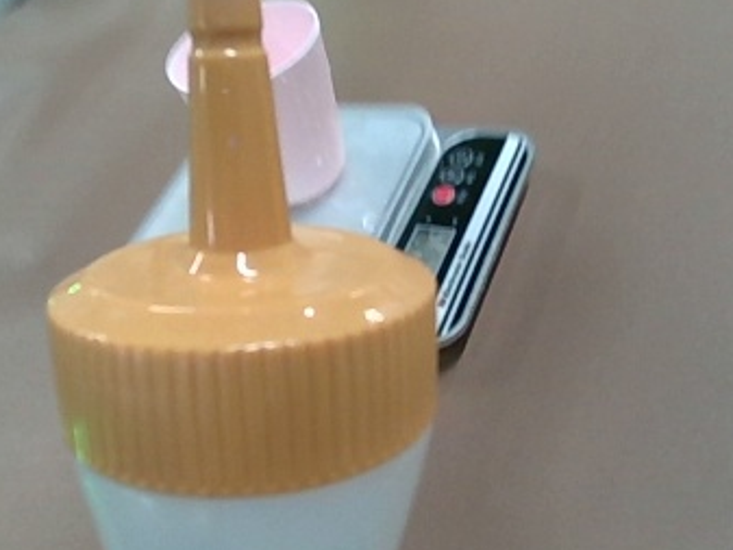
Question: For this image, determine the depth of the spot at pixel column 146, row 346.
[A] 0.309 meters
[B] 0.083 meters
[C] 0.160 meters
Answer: B

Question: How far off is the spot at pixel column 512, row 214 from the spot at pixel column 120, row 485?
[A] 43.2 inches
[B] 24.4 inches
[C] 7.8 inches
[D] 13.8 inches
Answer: D

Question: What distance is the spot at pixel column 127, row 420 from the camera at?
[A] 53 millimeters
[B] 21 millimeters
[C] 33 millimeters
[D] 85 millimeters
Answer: D

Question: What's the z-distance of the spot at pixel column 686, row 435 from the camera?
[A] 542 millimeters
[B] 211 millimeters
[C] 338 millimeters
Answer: C

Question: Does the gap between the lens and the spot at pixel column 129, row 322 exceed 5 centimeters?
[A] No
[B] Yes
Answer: B

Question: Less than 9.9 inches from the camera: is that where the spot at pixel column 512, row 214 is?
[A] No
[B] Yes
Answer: A

